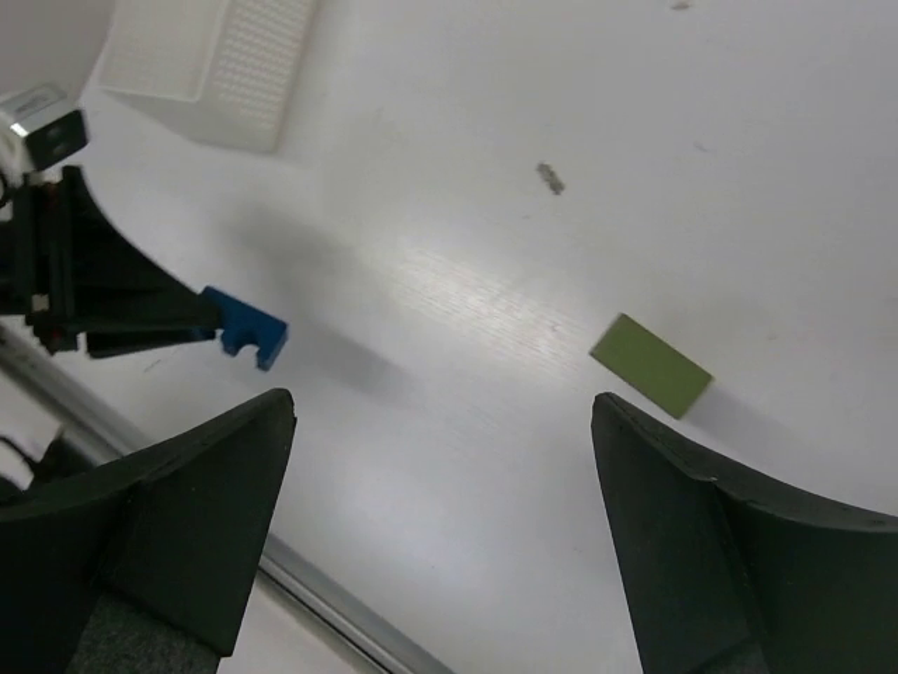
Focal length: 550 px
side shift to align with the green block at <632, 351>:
9.9 centimetres to the right
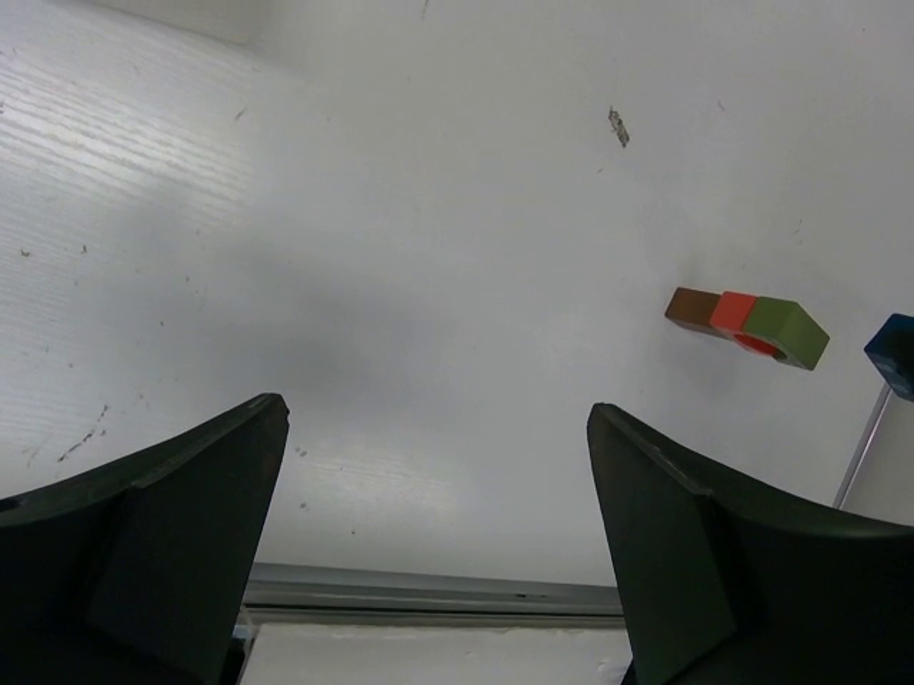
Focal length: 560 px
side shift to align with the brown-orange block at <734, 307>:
21.9 centimetres to the right
